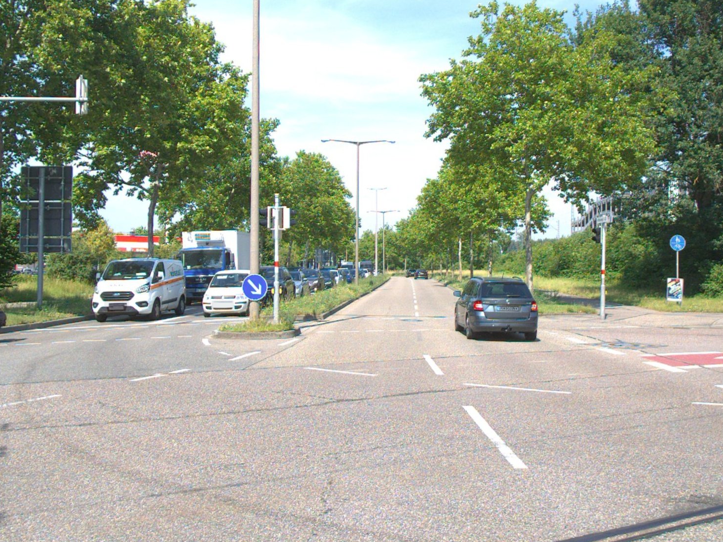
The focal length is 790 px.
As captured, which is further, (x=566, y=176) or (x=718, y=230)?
(x=718, y=230)

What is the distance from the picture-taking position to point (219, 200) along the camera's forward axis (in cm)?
5072

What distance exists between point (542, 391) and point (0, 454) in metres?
6.61

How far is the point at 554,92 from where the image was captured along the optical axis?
102 feet

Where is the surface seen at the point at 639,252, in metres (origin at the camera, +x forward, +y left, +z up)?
(58.12, -20.47, 1.32)

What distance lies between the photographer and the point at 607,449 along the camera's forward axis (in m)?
6.90

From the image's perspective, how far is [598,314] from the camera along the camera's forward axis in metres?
29.7

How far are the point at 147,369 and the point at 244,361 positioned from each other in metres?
1.78

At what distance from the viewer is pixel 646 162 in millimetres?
38595

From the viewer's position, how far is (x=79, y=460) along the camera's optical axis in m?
6.56

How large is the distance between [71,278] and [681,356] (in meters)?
42.5

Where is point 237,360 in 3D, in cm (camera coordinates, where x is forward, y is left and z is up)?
(1425, 221, -152)

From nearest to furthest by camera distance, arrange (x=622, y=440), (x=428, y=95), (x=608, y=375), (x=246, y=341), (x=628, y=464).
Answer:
1. (x=628, y=464)
2. (x=622, y=440)
3. (x=608, y=375)
4. (x=246, y=341)
5. (x=428, y=95)

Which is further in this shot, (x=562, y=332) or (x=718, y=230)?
(x=718, y=230)

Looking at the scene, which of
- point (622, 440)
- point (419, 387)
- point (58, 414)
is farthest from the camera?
point (419, 387)

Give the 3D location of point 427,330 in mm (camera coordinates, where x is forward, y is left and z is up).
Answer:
(21352, -1784, -1530)

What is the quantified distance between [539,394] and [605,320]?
58.3 ft

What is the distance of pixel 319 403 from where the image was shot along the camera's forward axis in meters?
9.54

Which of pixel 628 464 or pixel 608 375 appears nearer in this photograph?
pixel 628 464

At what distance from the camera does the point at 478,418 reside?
27.5 ft

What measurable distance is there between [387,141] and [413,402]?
47.7 meters

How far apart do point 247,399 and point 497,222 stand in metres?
47.9

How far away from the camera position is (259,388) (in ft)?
35.0
